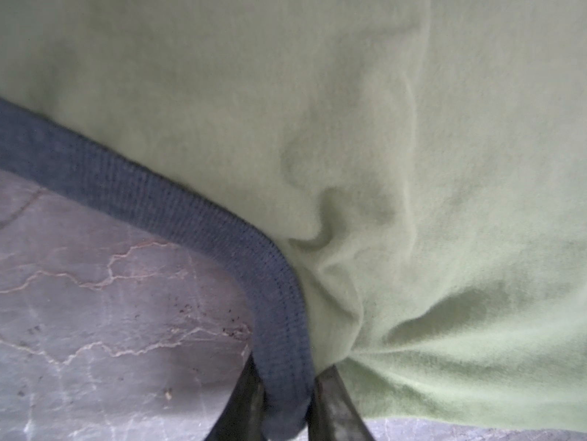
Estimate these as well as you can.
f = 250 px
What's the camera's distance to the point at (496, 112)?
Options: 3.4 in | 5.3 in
3.4 in
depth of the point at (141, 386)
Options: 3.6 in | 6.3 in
3.6 in
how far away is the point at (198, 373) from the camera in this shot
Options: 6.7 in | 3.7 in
3.7 in
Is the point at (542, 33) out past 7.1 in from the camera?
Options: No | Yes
No
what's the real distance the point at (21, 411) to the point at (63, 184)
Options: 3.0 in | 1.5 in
3.0 in
